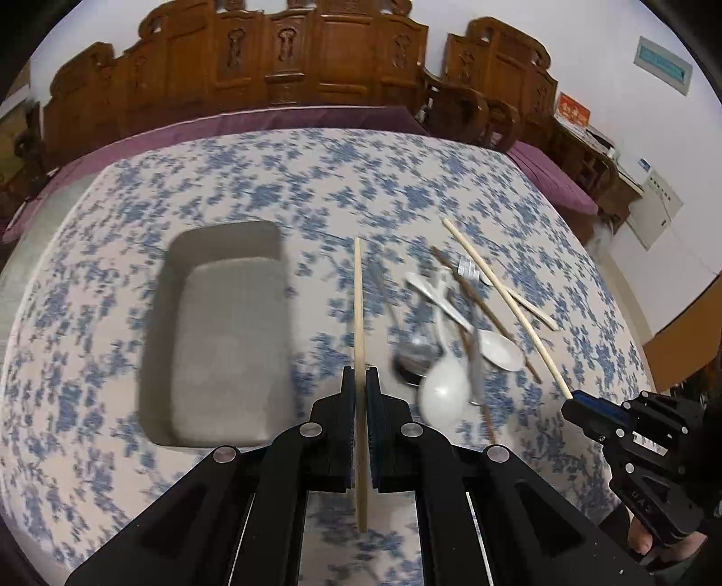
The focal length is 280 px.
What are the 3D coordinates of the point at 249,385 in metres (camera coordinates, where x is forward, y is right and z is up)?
(0.218, -0.096, -0.068)

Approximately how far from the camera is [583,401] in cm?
13.3

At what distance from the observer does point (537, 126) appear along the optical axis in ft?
3.422

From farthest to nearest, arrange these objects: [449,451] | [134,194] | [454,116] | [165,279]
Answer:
[454,116] → [134,194] → [165,279] → [449,451]

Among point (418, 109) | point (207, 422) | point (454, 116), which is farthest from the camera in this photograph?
point (418, 109)

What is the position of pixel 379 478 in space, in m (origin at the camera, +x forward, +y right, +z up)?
(0.066, 0.005, -0.047)

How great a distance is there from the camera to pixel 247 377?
22.3cm

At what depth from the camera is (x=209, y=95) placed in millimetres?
789

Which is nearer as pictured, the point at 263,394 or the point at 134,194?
the point at 263,394

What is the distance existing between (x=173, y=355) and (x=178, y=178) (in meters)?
0.351

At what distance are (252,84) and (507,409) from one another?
1.320m

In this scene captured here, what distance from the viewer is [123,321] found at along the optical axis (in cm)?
22.8

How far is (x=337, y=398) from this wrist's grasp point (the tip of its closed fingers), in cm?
3.4

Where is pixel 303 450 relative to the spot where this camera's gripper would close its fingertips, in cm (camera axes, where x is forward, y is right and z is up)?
(-5.9, -1.6, -0.7)

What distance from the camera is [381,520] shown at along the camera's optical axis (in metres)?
0.171

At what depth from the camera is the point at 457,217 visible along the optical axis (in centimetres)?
39.0

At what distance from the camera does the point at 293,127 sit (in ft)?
2.506

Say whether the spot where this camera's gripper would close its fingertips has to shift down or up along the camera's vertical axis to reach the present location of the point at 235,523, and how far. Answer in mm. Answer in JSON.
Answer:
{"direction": "down", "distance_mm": 22}

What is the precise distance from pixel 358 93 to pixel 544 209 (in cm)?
92.5

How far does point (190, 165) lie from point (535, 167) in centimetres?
114.9

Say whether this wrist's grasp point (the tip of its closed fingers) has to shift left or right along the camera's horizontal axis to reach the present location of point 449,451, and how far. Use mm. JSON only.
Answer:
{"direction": "right", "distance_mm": 26}

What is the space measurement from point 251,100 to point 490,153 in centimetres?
96.1

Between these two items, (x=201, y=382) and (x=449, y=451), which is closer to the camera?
(x=449, y=451)

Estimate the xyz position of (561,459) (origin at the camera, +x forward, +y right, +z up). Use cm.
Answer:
(20.5, 21.5, -16.4)

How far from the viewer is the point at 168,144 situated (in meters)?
0.679

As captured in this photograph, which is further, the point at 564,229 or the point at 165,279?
the point at 564,229

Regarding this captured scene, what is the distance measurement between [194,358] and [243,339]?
2.05 inches
